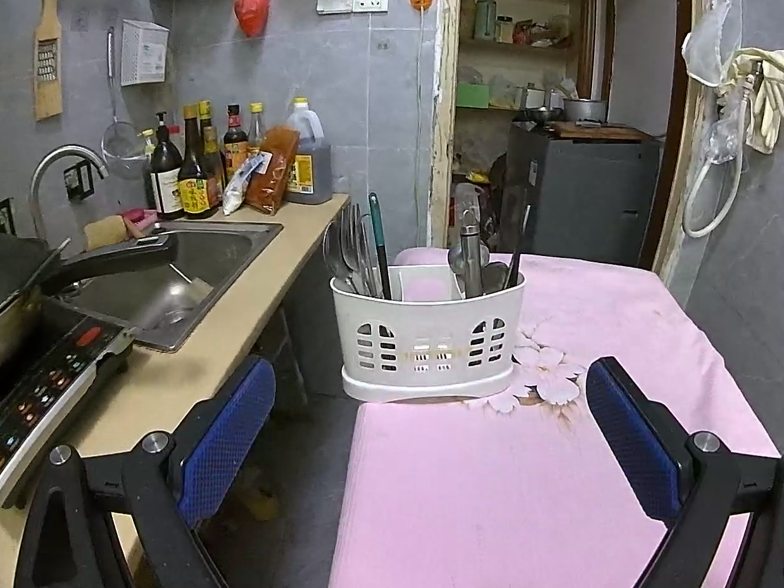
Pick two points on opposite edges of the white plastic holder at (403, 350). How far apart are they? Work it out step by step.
True span ≈ 17.3 cm
Edges: (340, 336), (516, 327)
Span in pixels = √((516 - 340)² + (336 - 327)²) = 176 px
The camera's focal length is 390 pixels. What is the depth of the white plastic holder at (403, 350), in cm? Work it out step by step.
Depth = focal length · true span / span in pixels = 390 · 17.3 / 176 = 38.3 cm
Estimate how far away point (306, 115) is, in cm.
82.9
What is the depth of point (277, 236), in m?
0.72
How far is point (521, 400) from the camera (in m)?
0.39
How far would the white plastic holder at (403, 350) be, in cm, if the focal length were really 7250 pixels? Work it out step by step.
Depth = focal length · true span / span in pixels = 7250 · 17.3 / 176 = 712.6 cm
